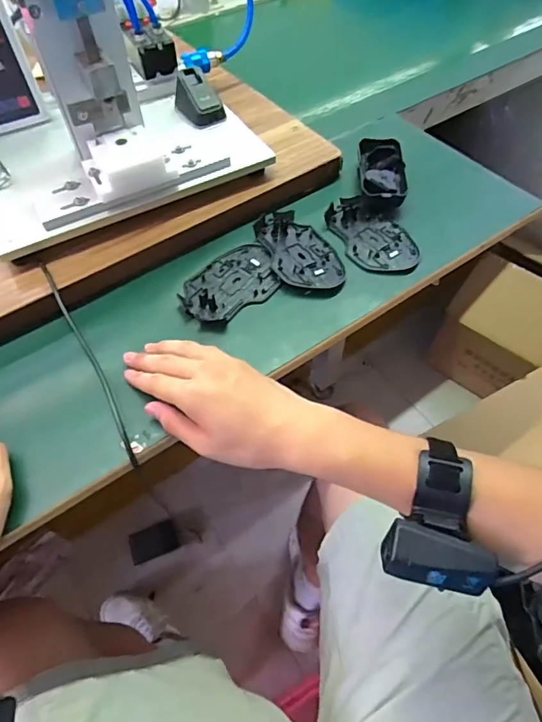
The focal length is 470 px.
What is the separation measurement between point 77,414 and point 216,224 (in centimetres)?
25.5

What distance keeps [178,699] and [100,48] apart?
2.012 ft

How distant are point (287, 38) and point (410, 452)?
3.859 feet

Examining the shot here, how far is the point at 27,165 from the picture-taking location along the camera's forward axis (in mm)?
521

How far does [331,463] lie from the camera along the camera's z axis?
34.3 centimetres

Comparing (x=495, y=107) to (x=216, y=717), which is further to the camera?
(x=495, y=107)

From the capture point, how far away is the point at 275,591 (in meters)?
1.01

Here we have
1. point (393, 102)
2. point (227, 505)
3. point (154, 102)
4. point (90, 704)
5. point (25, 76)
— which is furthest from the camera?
point (227, 505)

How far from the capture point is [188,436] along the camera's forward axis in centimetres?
37.3

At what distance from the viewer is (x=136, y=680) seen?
0.47m

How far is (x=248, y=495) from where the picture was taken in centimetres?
105.4

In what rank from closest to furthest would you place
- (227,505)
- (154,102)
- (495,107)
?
(154,102)
(227,505)
(495,107)

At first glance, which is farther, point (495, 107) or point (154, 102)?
point (495, 107)

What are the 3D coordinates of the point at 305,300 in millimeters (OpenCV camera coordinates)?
(35, -61, 479)

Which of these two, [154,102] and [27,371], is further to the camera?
[154,102]

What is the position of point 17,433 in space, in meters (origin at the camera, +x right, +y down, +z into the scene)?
(-0.219, 0.062, 0.409)

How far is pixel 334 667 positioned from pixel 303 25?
1289mm

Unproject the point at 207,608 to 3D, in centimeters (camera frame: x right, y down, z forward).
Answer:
(-13.9, 54.0, 103.0)

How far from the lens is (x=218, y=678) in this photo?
0.50 meters

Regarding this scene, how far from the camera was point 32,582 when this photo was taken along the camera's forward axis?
101.5 cm

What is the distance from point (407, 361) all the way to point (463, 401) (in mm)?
175

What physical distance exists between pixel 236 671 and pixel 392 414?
0.71 metres

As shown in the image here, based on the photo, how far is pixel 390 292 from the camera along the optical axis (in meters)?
0.47
